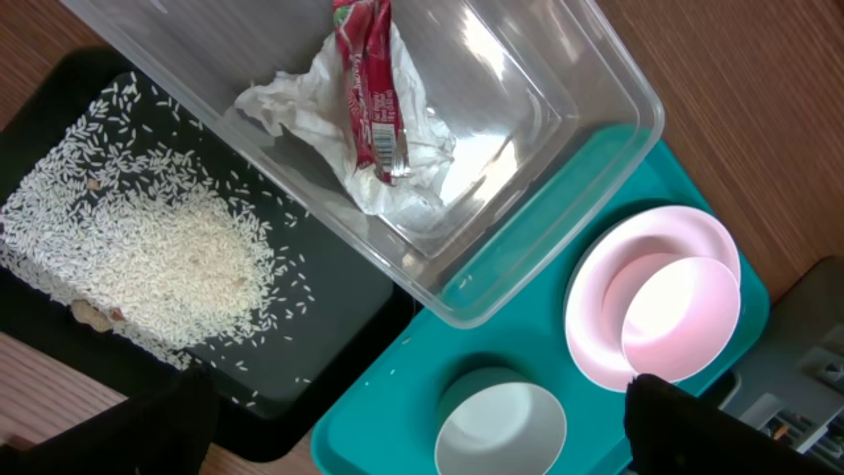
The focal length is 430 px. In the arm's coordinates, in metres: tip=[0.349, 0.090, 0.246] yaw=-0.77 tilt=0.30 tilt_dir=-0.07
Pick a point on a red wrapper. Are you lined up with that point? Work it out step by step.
Red wrapper: pixel (376, 129)
Spot straight below the gripper: (350, 207)
Error right in the picture ≈ 0.018 m
Error up in the picture ≈ 0.053 m
Picture right, in the arm's axes = (cos(yaw), sin(yaw)) = (cos(-0.77), sin(-0.77)) = (0.718, -0.696)
Picture up, in the arm's axes = (-sin(yaw), cos(yaw)) = (0.696, 0.718)
Move = error right × picture right + error up × picture up = 0.018 × (0.718, -0.696) + 0.053 × (0.696, 0.718) = (0.050, 0.026) m
Goal = tip + move = (0.349, 0.090) + (0.050, 0.026) = (0.399, 0.116) m
Length of the move = √(0.050² + 0.026²) = 0.056 m
Lined up (within 0.02 m)? 0.056 ≥ 0.02, so no
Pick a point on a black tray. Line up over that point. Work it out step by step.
Black tray: pixel (344, 335)
Spot straight below the gripper: (350, 207)
Error right in the picture ≈ -0.007 m
Error up in the picture ≈ -0.115 m
Picture right, in the arm's axes = (cos(yaw), sin(yaw)) = (cos(-0.77), sin(-0.77)) = (0.718, -0.696)
Picture up, in the arm's axes = (-sin(yaw), cos(yaw)) = (0.696, 0.718)
Move = error right × picture right + error up × picture up = -0.007 × (0.718, -0.696) + (-0.115) × (0.696, 0.718) = (-0.085, -0.078) m
Goal = tip + move = (0.349, 0.090) + (-0.085, -0.078) = (0.264, 0.012) m
Length of the move = √((-0.085)² + (-0.078)²) = 0.115 m
Lined up before the move (within 0.02 m)? 0.115 ≥ 0.02, so no
